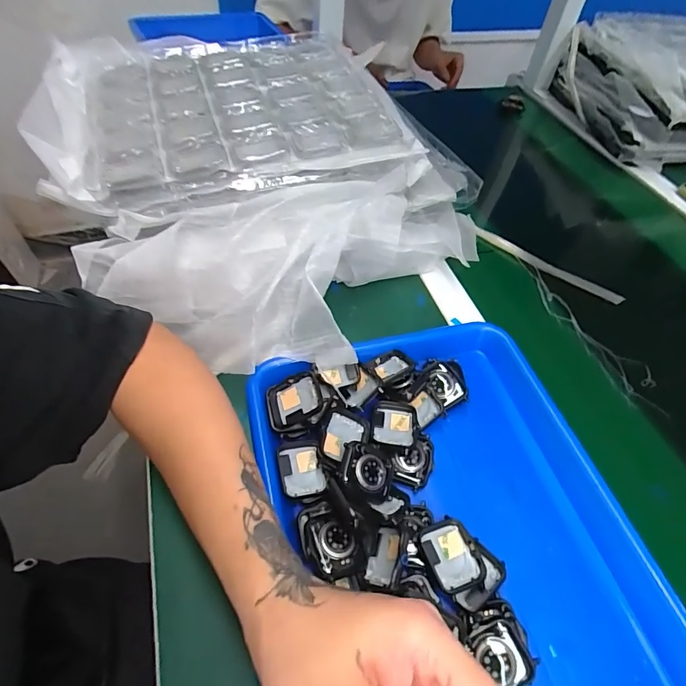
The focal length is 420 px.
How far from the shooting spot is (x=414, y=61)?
117.9cm

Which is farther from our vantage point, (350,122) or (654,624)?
(350,122)

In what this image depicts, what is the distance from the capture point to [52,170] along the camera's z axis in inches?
13.35

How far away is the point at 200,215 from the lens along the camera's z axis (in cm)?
35.8

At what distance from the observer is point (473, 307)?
0.522 m

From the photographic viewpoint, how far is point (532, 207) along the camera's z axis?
113.3cm

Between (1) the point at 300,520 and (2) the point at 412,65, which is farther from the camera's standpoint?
(2) the point at 412,65

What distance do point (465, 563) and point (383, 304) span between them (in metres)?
0.255

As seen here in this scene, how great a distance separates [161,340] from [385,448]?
0.624ft

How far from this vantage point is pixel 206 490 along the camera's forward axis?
0.252 m

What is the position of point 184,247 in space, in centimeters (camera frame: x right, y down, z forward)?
(-13.6, -8.2, 35.9)

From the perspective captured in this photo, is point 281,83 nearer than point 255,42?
Yes

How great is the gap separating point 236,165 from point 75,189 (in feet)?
0.423

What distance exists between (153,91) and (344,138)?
224 millimetres

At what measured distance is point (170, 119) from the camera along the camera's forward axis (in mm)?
402

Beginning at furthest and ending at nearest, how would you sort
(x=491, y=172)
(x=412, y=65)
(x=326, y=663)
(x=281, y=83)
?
(x=412, y=65) → (x=491, y=172) → (x=281, y=83) → (x=326, y=663)

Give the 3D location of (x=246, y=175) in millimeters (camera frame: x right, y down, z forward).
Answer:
(-86, -150, 372)

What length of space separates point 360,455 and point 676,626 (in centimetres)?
22.5

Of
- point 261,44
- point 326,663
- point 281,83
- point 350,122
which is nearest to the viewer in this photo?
point 326,663

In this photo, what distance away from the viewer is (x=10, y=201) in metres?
1.255

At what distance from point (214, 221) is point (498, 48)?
5.201 ft

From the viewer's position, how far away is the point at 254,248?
0.366m

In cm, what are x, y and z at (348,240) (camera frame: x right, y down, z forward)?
(0.5, -9.1, 37.0)
